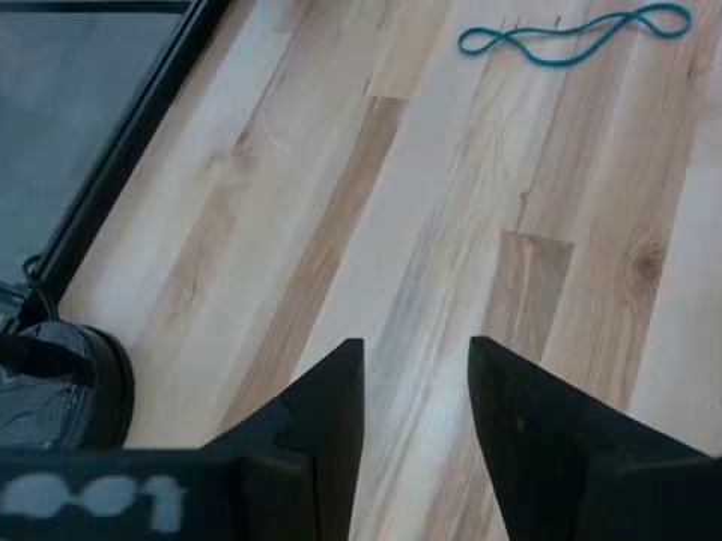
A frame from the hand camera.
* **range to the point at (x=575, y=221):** 0.266 meters.
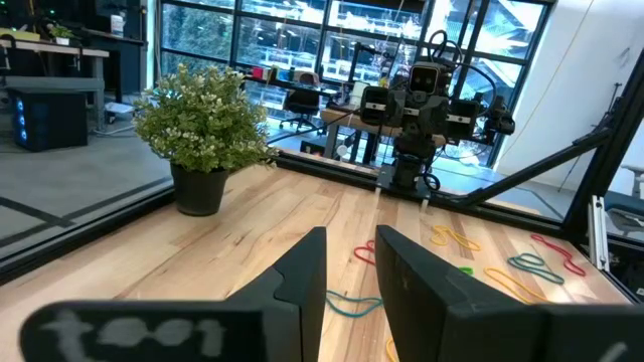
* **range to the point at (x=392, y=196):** 0.752 meters.
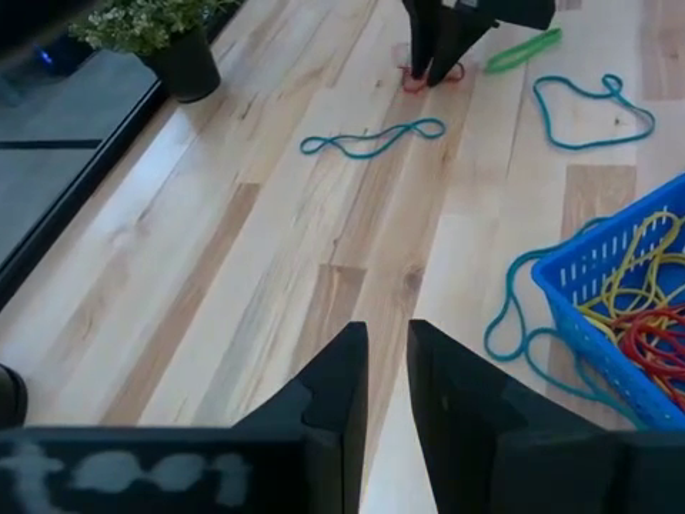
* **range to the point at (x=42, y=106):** 3.000 meters.
